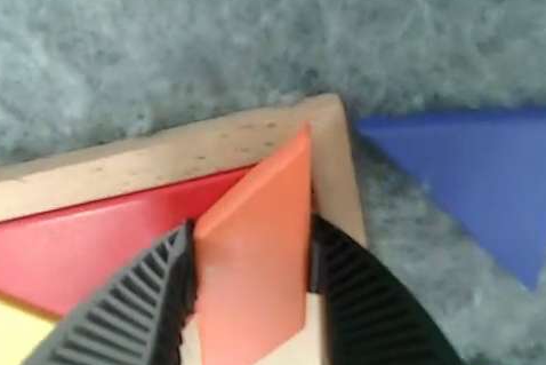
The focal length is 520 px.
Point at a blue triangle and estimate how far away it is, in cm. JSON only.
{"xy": [488, 169], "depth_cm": 10.5}
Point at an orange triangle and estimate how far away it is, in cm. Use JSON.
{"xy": [254, 291], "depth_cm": 12.0}
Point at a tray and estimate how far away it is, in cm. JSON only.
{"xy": [122, 169], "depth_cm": 11.1}
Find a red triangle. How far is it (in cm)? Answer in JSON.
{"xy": [66, 248], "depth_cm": 12.3}
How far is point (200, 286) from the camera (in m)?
0.118
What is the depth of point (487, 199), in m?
0.109
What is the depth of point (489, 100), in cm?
10.3
